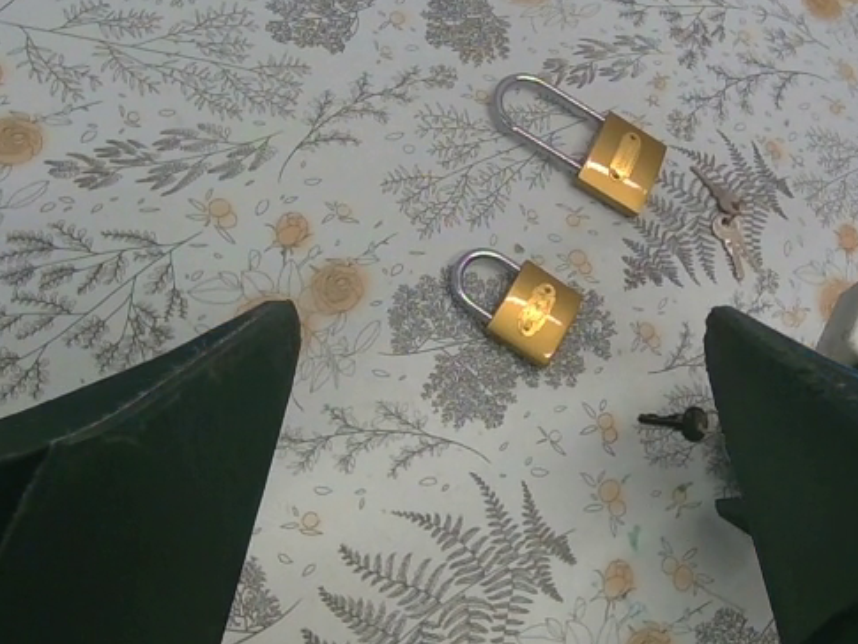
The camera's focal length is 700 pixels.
[request] If a card slides sideways across the lens and the key at [726, 225] is still visible after the brass padlock at [538, 310] is hidden, which side did the card come from, right or left?
A: left
B: right
[reply] A
[request] To drag the brass padlock at [538, 310] away from the key at [726, 225], should I pull it leftward in the picture?
A: yes
B: no
[reply] A
